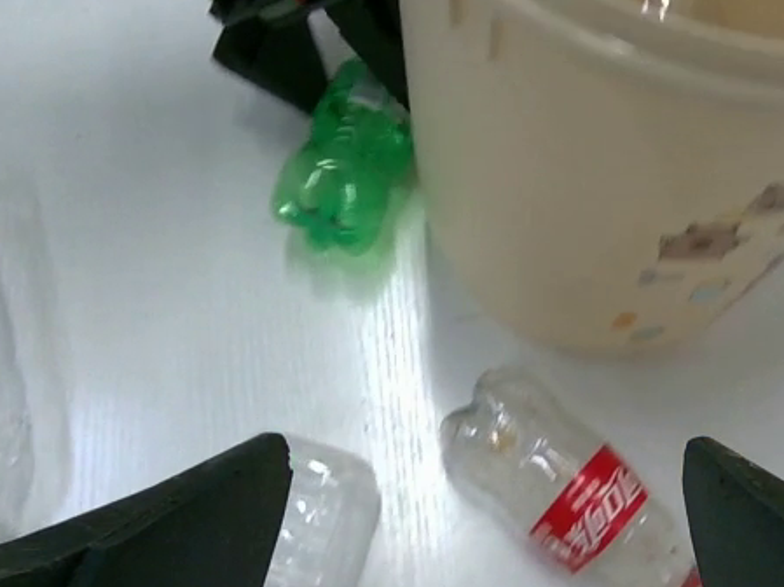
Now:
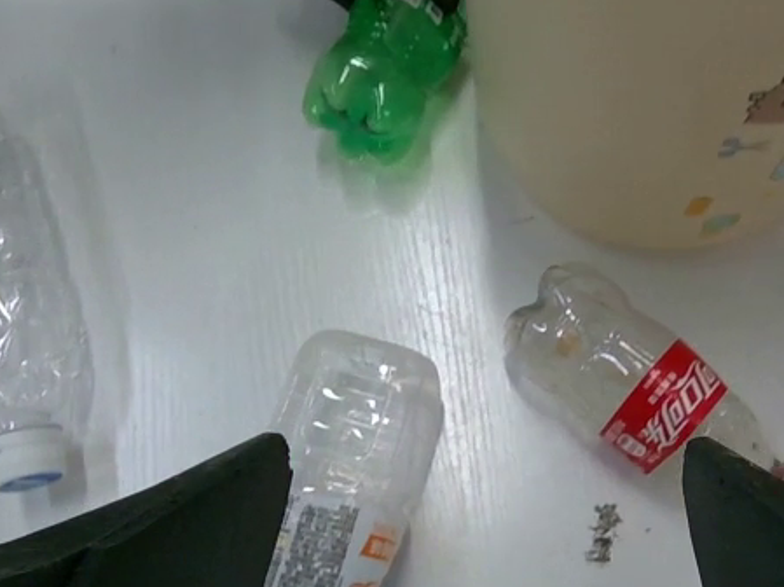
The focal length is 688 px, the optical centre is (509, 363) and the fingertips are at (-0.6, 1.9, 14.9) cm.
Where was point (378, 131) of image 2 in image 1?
[347, 227]
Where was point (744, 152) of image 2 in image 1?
[661, 281]
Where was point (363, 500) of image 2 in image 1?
out of view
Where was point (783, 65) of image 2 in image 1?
[688, 215]
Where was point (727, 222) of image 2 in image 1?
[652, 333]
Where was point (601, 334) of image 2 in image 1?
[530, 439]
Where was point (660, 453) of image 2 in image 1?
[584, 557]
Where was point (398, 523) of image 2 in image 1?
out of view
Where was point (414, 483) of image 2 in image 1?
[346, 580]
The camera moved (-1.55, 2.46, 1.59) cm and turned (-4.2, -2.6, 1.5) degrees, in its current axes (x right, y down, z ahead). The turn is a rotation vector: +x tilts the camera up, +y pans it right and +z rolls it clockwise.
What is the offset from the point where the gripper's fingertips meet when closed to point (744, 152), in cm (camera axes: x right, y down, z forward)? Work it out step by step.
Match in image 1: (661, 281)
Lens distortion: small
With the camera's turn undone = (661, 281) rotated by (4.2, 2.6, -1.5) degrees = (693, 224)
Parallax in y = 224 - 152 = 72 px
Pixels from centre = 224 - 363 = -139 px
Depth = (focal length * move down - pixels from centre * move ahead) / parallax = (688 * 2.46 - (-139) * 1.59) / 72 = (1692.48 - (-221.01)) / 72 = 1913.49 / 72 = 26.6 cm
Right of the camera = (x - centre x) * depth / focal length = (744 - 509) * 26.6 / 688 = 9.1 cm
Down from the camera = (y - centre y) * depth / focal length = (152 - 363) * 26.6 / 688 = -8.2 cm
From the fingertips = (right, down, depth) - fingertips = (9.1, -8.2, 26.6) - (-0.6, 1.9, 14.9) = (9.7, -10.1, 11.7) cm
Between the fingers? no
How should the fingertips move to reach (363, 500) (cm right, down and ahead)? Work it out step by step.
Match in image 1: out of view, so can't triangulate
Depth ≈ 27.5 cm
Right of the camera = (x - centre x) * depth / focal length = (363 - 509) * 27.5 / 688 = -5.8 cm
Down from the camera = (y - centre y) * depth / focal length = (500 - 363) * 27.5 / 688 = 5.5 cm
From the fingertips = (right, down, depth) - fingertips = (-5.8, 5.5, 27.5) - (-0.6, 1.9, 14.9) = (-5.2, 3.6, 12.6) cm
Between the fingers? no
